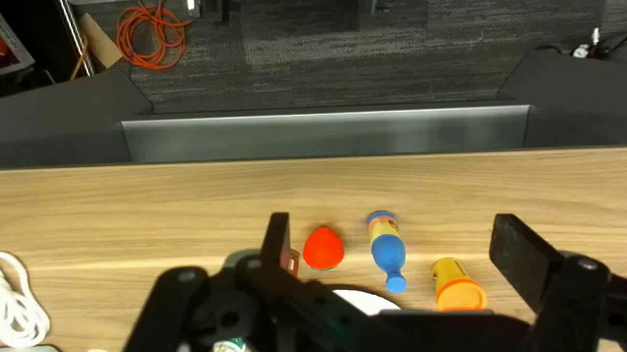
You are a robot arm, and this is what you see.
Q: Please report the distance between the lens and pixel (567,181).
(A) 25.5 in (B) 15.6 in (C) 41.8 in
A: (B)
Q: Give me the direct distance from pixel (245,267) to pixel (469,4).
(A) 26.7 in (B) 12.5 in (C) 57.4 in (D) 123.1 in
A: (C)
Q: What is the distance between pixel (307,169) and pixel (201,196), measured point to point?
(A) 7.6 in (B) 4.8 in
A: (B)
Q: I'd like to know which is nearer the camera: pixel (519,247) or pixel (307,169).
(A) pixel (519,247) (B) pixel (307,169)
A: (A)
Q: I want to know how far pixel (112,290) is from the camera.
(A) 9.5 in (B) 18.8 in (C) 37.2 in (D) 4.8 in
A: (B)
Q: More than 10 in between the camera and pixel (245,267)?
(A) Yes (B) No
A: (B)
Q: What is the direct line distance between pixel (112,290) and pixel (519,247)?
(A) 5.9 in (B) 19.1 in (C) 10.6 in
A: (B)
